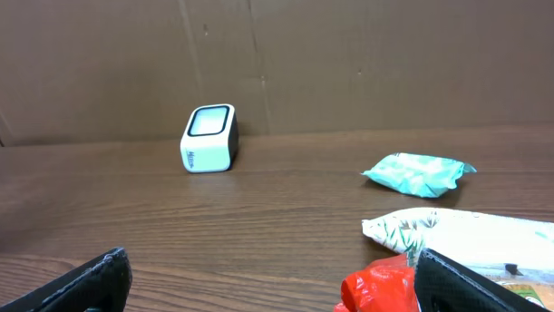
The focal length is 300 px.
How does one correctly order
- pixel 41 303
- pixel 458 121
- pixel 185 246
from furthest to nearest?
pixel 458 121 → pixel 185 246 → pixel 41 303

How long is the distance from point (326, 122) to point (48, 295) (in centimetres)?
58.3

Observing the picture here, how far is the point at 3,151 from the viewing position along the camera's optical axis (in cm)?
79.7

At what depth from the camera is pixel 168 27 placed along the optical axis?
597 millimetres

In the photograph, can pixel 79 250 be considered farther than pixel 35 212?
No

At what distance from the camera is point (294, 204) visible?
1.364 ft

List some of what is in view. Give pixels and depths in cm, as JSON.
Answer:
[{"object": "scanner", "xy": [208, 138], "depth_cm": 51.4}, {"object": "red pack", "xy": [382, 289], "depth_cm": 21.6}, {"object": "teal packet", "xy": [419, 171], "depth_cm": 40.3}, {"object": "white pouch", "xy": [474, 235], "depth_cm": 26.4}]

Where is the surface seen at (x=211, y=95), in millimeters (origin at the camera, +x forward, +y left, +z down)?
(646, 144, -133)

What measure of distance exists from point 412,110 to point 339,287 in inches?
15.87

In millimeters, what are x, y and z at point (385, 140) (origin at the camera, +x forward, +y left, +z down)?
(552, -203, -30)

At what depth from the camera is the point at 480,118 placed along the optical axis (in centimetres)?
54.6

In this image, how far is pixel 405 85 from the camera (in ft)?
1.800

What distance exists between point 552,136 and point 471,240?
375mm

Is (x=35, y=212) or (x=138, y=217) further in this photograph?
(x=35, y=212)

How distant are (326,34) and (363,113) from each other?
0.167 meters

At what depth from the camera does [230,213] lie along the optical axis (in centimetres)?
41.5

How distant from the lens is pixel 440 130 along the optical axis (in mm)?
559

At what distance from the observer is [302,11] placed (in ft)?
1.739
